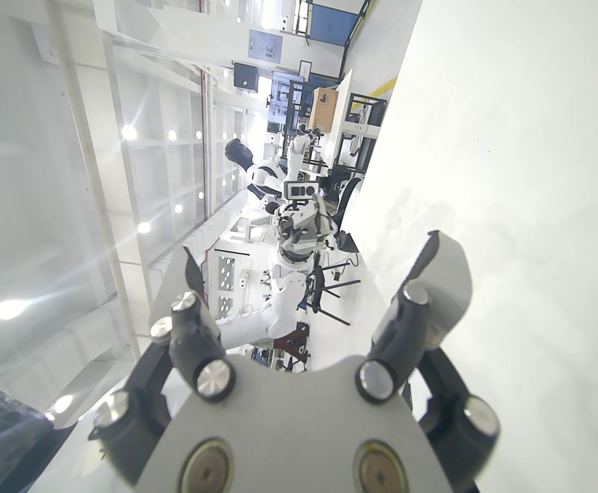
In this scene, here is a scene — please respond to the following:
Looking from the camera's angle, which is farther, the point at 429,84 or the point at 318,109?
the point at 318,109

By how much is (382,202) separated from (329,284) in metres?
3.125

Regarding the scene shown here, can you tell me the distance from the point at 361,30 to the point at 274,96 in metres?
1.930

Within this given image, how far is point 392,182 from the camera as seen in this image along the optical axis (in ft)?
1.499

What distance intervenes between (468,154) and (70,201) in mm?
3857

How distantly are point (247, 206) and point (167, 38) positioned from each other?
11.972ft

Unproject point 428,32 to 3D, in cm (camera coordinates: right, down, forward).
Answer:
(23.8, -38.5, 39.8)

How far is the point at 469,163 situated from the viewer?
0.857ft

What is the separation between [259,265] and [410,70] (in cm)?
544.7

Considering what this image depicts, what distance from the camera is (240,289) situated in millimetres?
5643

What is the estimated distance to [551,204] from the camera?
0.568ft

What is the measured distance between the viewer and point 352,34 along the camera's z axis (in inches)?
150.82

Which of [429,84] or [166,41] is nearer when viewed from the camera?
[429,84]

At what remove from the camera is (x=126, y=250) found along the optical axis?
3.194 meters

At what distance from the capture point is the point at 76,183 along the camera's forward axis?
2.603m

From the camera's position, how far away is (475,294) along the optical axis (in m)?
0.228

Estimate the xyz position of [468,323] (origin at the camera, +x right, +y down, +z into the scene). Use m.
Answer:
(0.181, 0.095, 0.231)

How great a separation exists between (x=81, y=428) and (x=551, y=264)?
0.636 metres

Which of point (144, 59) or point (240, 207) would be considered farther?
point (240, 207)

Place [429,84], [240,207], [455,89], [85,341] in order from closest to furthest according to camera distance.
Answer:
[455,89]
[429,84]
[85,341]
[240,207]

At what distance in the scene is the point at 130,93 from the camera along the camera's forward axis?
3.111m

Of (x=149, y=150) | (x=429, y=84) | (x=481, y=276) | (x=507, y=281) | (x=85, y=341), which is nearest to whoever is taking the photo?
(x=507, y=281)

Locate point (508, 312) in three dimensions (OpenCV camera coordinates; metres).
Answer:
(0.188, 0.070, 0.193)
